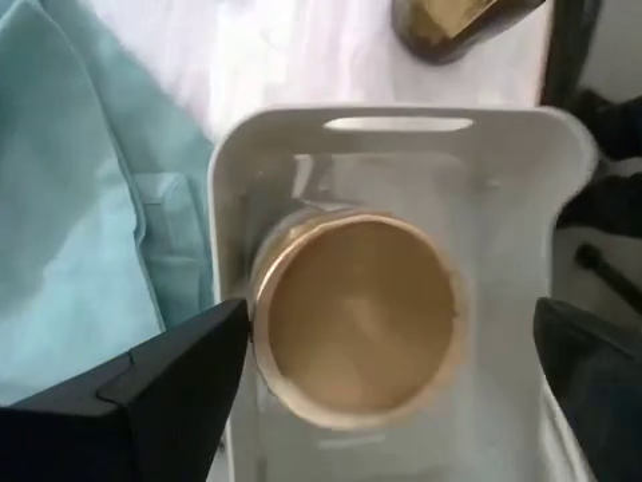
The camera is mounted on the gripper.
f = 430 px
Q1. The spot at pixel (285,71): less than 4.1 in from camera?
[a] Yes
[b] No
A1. b

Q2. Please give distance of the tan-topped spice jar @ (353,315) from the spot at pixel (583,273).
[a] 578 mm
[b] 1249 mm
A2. b

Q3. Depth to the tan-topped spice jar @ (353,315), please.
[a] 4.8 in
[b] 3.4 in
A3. a

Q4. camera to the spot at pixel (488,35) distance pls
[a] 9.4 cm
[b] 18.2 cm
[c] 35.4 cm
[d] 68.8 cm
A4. b

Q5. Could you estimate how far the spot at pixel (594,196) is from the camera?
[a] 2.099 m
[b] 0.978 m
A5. b

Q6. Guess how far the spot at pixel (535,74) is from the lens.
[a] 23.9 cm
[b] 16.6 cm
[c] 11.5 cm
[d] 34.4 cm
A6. a

